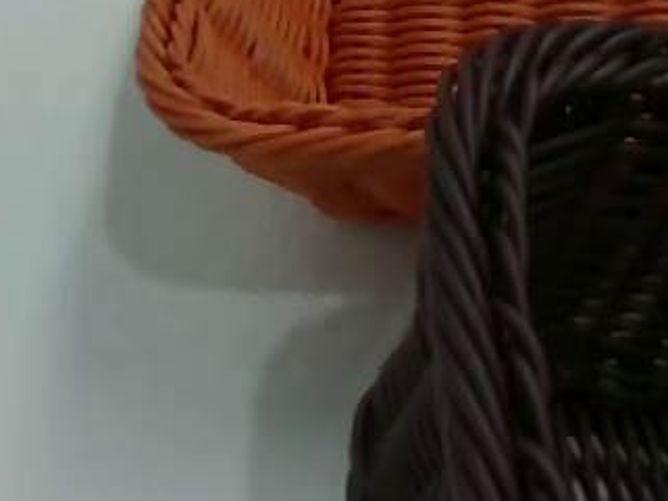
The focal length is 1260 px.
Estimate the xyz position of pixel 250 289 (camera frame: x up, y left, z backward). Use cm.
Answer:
(-1.3, 2.8, -42.6)

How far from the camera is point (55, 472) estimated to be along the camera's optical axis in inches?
15.57

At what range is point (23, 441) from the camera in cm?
40.2

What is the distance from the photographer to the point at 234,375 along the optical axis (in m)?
0.409

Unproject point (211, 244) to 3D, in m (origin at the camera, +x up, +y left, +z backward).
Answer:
(0.002, 0.042, -0.438)

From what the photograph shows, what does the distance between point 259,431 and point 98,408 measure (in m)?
0.053

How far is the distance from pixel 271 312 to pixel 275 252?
2.4 centimetres

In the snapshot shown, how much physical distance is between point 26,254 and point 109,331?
0.156 ft

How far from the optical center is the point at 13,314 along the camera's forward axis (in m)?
0.429

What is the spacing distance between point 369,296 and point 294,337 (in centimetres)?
2.8

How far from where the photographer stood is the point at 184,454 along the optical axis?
15.56 inches

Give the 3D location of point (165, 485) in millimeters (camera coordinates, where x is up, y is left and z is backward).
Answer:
(-73, 52, -390)

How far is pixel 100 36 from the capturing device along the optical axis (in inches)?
19.67

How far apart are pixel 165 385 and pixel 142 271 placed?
0.046 metres

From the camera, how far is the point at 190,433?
399 mm

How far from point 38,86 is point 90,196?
6.2 cm

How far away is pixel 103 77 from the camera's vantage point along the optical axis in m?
0.487

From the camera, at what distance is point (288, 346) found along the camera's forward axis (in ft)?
1.355
